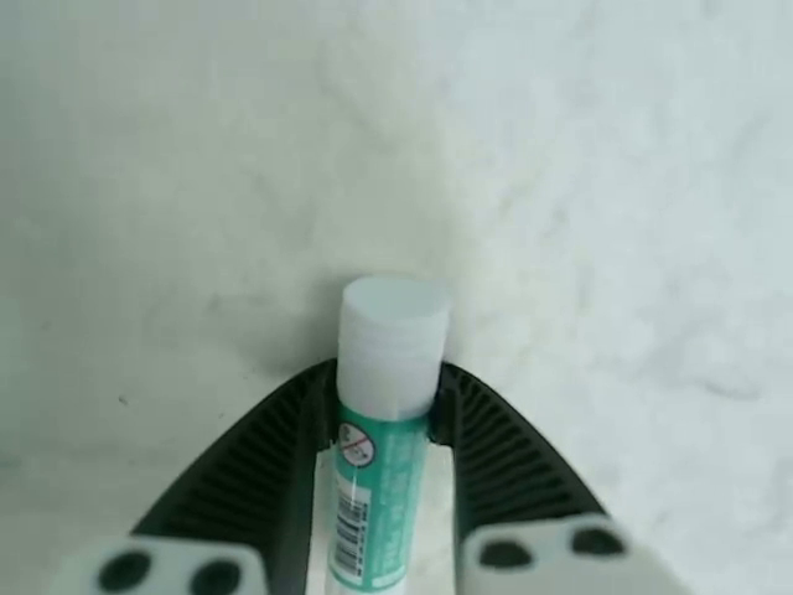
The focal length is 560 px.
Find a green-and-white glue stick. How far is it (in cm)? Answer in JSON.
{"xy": [390, 324], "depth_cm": 11.0}
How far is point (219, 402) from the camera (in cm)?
14.6
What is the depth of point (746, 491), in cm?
16.6
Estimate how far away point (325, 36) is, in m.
0.11
